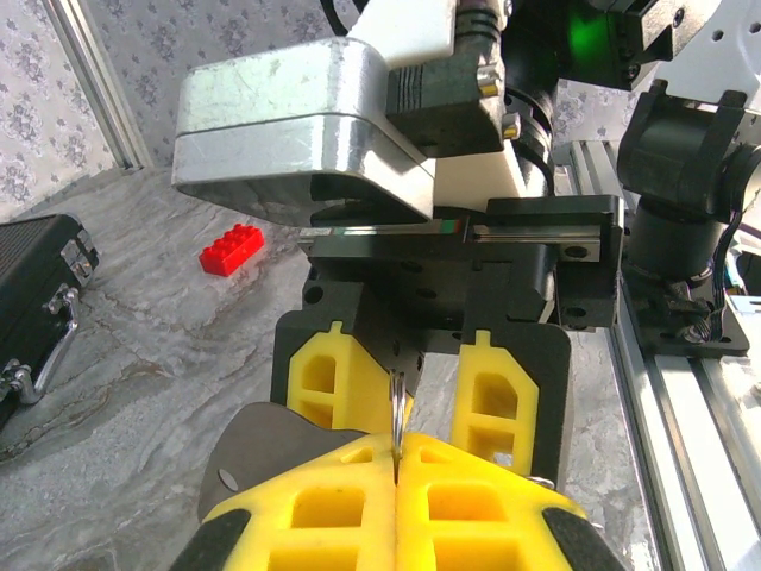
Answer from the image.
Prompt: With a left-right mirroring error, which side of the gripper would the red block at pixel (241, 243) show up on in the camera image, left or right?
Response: right

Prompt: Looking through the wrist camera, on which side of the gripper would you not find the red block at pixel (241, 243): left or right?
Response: right

